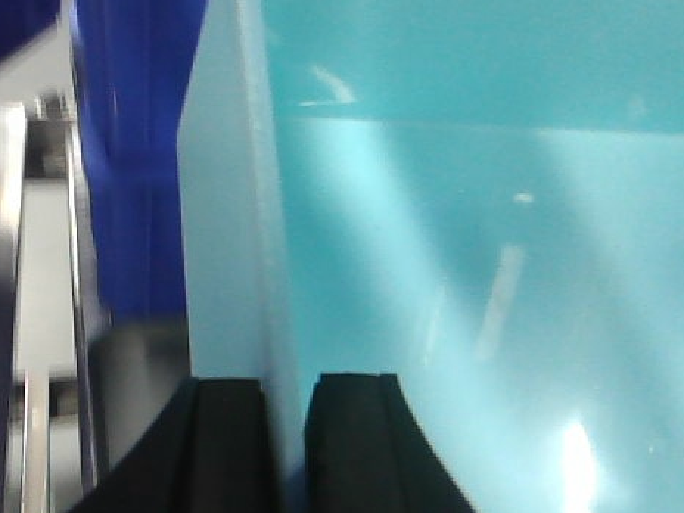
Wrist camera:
Input: Let me check the distance from the light-blue bin at pixel (485,264) to the surface at (568,43). I need it in centimetres. No need to be exact. Tell me briefly.
Output: approx 8 cm
